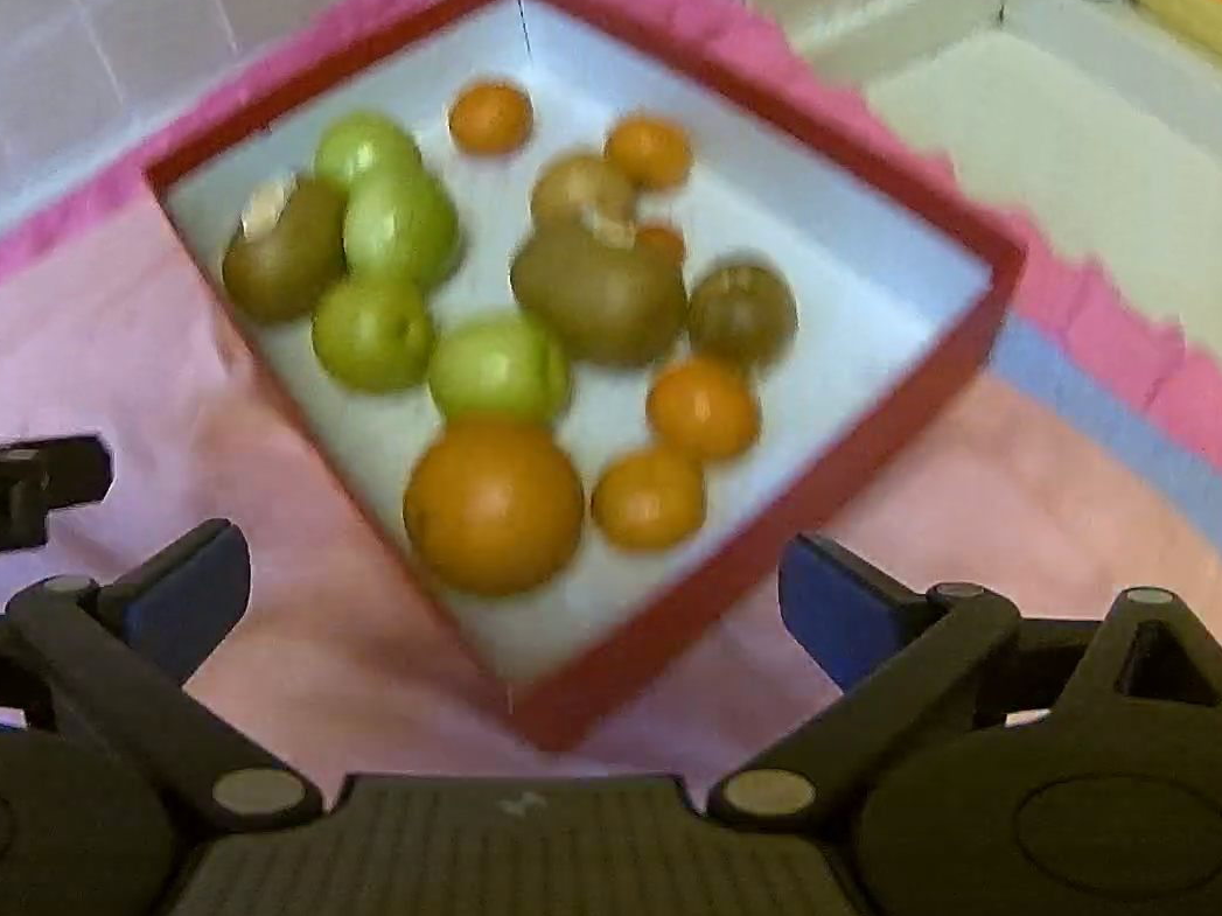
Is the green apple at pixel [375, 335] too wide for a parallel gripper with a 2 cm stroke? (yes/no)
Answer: yes
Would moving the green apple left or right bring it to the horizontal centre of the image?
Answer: right
